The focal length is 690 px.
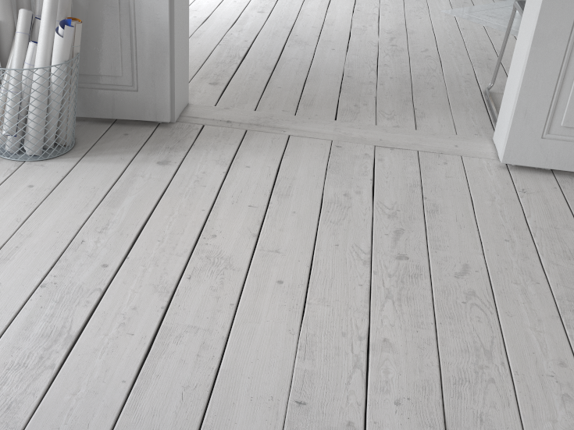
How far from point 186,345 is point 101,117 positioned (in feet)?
4.43

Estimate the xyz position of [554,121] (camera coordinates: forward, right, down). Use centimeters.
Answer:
(255, 99, -35)

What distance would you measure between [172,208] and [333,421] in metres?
0.98

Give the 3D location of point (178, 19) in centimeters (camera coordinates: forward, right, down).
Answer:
(265, -42, -75)

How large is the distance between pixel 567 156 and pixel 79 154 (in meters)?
1.81

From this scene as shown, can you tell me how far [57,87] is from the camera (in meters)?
2.32

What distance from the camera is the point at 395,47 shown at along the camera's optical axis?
398 centimetres

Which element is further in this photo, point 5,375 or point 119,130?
point 119,130

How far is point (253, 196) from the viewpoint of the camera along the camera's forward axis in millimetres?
2334

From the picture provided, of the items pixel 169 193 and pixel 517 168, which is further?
pixel 517 168

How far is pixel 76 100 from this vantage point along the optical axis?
2503 millimetres

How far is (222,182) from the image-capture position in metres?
2.42

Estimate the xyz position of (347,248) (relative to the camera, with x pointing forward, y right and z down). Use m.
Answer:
(2.10, 0.18, 0.10)

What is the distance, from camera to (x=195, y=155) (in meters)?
2.56

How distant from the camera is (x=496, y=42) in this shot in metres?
4.21

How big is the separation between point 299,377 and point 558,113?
1535 millimetres

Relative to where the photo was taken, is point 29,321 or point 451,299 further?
point 451,299

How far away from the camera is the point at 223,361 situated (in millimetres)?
1640

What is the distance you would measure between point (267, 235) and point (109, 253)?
0.47m

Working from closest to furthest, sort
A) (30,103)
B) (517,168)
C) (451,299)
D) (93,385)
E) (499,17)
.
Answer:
(93,385)
(451,299)
(30,103)
(517,168)
(499,17)

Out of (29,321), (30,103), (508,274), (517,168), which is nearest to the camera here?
(29,321)

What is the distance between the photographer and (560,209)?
242 centimetres

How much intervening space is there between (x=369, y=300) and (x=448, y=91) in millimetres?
1771
